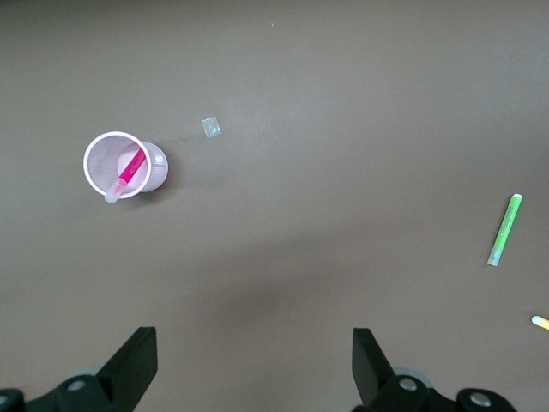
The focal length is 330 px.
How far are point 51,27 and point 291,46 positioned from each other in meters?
0.373

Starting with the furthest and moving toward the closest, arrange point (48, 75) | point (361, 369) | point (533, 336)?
point (533, 336) → point (48, 75) → point (361, 369)

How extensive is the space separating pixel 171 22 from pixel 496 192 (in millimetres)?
610

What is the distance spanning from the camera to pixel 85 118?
0.527 m

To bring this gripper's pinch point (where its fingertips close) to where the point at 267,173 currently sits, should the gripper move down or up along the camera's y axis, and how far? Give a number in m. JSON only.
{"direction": "up", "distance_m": 0.122}

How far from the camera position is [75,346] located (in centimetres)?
56.8

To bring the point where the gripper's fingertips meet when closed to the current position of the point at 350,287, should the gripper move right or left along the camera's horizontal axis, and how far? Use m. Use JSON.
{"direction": "right", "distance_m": 0.138}

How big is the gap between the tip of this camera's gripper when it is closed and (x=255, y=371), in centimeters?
48.1

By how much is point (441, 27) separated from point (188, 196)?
0.498 meters

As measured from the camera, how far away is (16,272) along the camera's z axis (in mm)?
549

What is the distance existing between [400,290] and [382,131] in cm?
27.8

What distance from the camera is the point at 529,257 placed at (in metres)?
0.591

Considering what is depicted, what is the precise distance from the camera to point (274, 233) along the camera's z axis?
0.563 metres

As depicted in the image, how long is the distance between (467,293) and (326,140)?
1.224 ft

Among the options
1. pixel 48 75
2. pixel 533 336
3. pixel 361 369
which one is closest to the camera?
pixel 361 369

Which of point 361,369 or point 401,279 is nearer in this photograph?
point 361,369

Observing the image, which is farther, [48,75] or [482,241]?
[482,241]

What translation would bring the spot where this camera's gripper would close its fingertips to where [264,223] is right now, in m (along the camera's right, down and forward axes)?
(-0.011, -0.039, 0.396)

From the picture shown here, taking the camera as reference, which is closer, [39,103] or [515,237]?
[39,103]

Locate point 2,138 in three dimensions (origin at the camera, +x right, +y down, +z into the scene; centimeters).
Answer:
(-43.7, -11.3, 52.4)

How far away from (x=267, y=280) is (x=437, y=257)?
302mm

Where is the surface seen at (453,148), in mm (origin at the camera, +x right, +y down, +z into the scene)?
(299, -105, 561)

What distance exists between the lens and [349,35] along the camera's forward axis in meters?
0.533

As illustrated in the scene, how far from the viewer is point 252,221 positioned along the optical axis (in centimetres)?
55.9

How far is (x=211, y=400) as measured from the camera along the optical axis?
0.591 meters

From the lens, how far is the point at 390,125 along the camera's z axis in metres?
0.552

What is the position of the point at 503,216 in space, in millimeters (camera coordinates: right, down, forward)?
(398, 12, 578)
